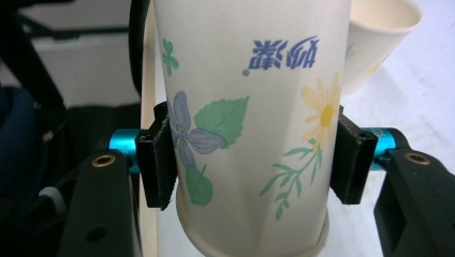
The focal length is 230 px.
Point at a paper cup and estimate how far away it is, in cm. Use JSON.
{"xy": [253, 50], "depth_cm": 5.9}
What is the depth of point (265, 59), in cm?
6.0
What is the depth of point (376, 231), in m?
0.169
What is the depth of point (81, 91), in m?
1.087
